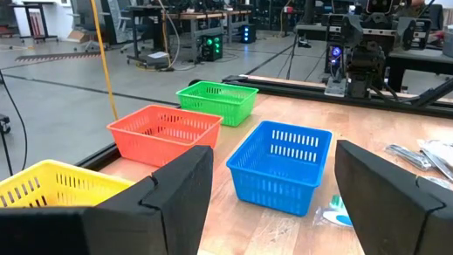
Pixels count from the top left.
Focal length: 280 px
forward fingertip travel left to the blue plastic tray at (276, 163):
28.9 cm
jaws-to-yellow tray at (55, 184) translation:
left 24.2 cm, down 15.5 cm, forward 18.5 cm
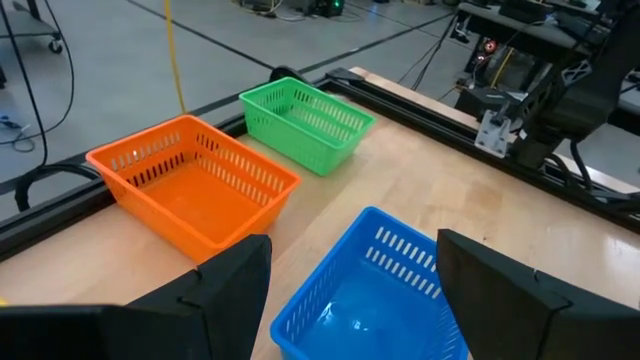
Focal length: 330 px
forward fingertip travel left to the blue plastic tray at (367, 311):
12.6 cm
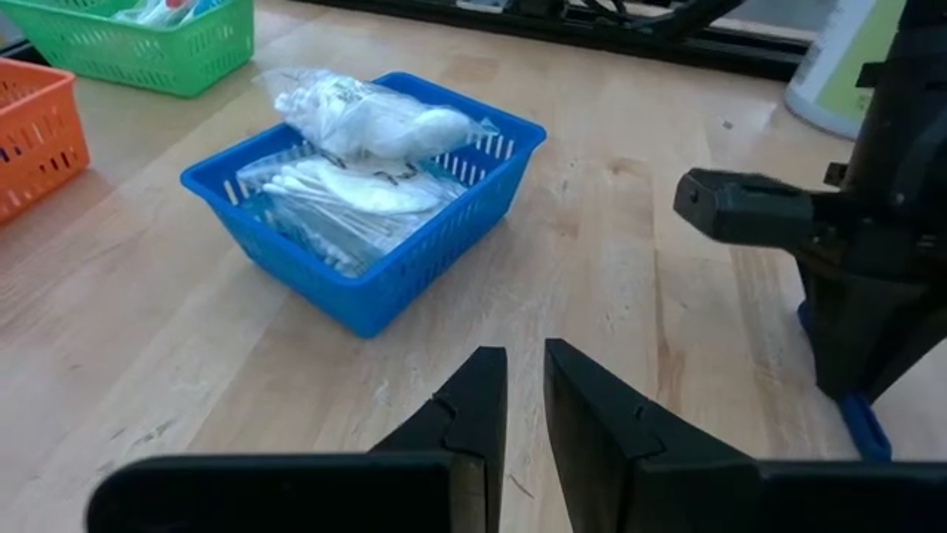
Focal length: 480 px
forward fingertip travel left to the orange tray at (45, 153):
17.7 cm
